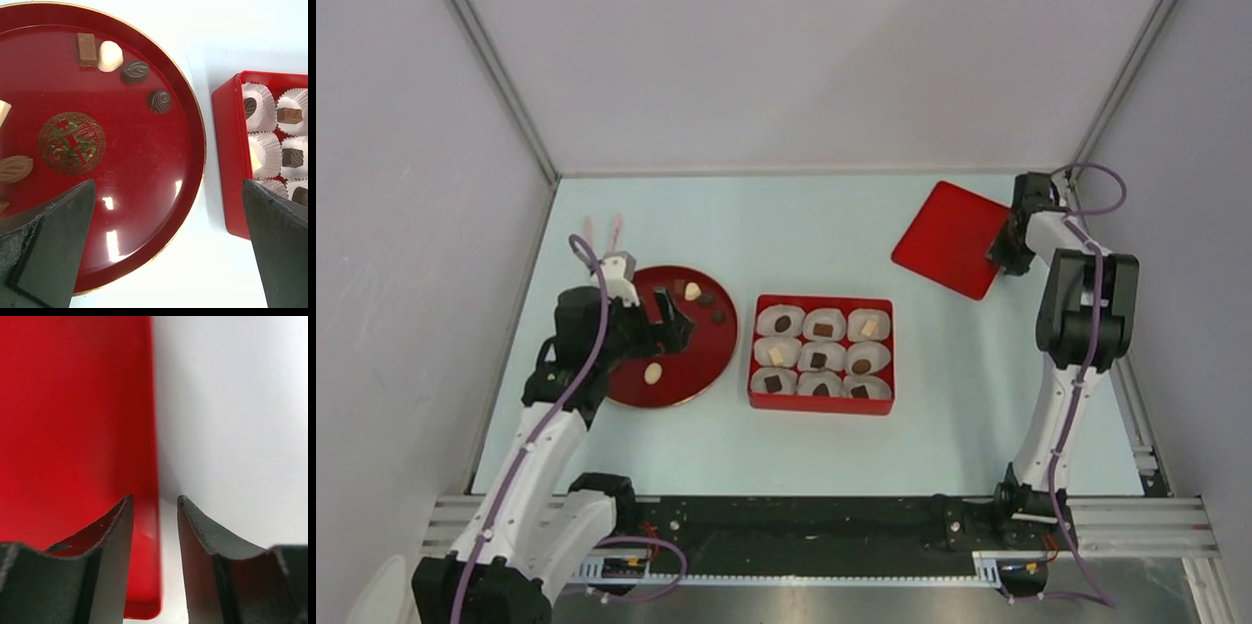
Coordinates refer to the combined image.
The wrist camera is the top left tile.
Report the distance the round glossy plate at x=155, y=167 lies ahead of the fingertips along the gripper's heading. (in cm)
Measured along the approach axis, the fingertips are short of the round glossy plate at x=155, y=167 by 9.9 cm.
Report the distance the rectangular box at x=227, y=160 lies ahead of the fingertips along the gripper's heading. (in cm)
Measured along the approach axis, the fingertips are short of the rectangular box at x=227, y=160 by 11.2 cm.
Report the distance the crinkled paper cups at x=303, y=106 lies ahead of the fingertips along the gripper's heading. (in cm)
Measured along the approach axis, the fingertips are short of the crinkled paper cups at x=303, y=106 by 21.4 cm.
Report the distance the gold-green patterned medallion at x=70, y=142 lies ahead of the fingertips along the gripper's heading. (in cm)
Measured along the approach axis, the fingertips are short of the gold-green patterned medallion at x=70, y=142 by 10.4 cm.
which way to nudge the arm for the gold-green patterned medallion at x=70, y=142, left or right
Relative to the end effector, the gold-green patterned medallion at x=70, y=142 falls on the left.
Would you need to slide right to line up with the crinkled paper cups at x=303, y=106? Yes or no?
yes
